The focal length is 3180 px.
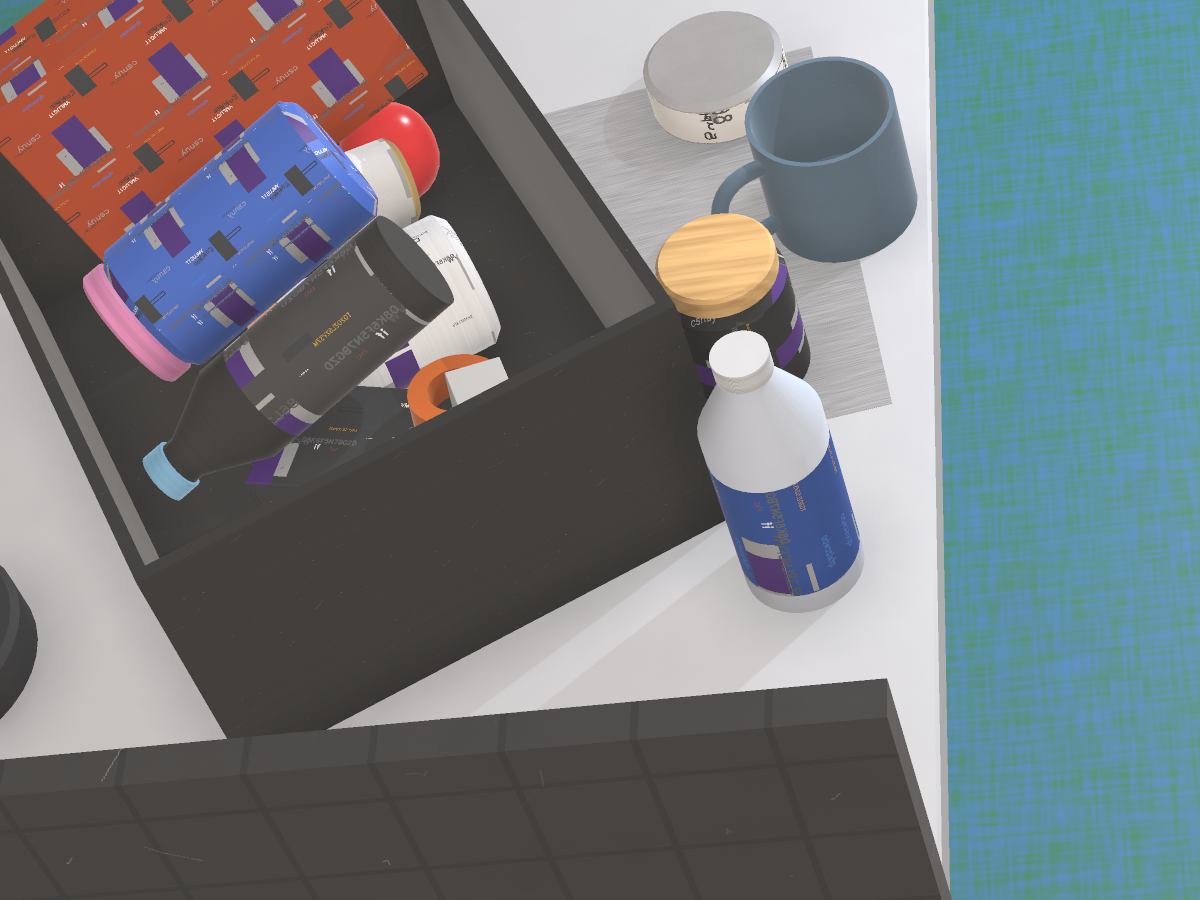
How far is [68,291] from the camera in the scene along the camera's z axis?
193.9 cm

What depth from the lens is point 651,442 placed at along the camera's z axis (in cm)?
164.8

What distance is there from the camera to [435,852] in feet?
4.744

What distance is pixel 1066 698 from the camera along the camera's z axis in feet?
8.110

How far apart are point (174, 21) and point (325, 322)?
0.207 m

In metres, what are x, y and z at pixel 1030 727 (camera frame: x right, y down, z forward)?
(0.334, 0.215, 2.463)

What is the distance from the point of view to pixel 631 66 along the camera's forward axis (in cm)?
195.6

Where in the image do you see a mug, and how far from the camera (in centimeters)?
[838, 190], 176.7 centimeters

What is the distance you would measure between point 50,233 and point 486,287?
26.8cm

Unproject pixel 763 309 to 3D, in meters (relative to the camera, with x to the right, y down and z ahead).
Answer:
(0.087, -0.075, 1.699)

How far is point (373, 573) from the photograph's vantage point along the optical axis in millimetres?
1624

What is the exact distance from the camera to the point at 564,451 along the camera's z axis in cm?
162.4

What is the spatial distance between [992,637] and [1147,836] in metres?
0.225

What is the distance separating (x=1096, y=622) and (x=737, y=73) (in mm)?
790

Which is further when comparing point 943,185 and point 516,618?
point 943,185

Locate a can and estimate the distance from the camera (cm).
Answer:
(711, 74), 188.3 cm

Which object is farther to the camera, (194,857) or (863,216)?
(863,216)

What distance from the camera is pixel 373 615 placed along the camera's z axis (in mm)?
1645

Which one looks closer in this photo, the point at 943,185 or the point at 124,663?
the point at 124,663
